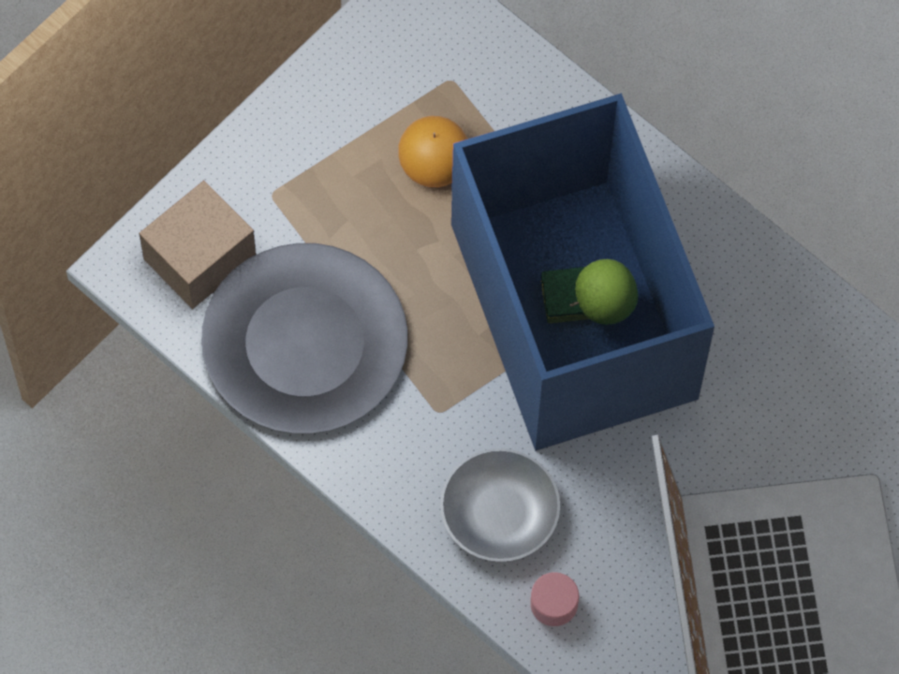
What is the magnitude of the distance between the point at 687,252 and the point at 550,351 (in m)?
0.208

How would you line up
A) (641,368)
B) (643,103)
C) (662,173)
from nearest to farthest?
(641,368), (662,173), (643,103)

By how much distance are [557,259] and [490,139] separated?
236 millimetres

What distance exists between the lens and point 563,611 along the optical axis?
146.63 inches

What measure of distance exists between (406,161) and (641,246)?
293 mm

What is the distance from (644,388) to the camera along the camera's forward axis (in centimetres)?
376.4

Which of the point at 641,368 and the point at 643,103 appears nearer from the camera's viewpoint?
the point at 641,368

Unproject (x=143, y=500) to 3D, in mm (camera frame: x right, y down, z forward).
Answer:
(-414, 221, 4527)

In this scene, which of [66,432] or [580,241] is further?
[66,432]

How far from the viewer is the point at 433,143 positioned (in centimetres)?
389.4

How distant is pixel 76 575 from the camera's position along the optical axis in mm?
4485

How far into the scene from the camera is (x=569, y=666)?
12.255ft

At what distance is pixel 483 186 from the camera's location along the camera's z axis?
385.2 centimetres

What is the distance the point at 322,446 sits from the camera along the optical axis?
3832 mm

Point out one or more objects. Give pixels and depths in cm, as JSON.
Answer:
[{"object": "cylinder", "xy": [554, 599], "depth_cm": 373.0}, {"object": "box", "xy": [197, 243], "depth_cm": 384.3}]

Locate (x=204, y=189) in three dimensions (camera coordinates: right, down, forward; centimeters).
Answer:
(-28.3, -17.1, 386.9)

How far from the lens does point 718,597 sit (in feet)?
12.317

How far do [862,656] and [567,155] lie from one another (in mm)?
663
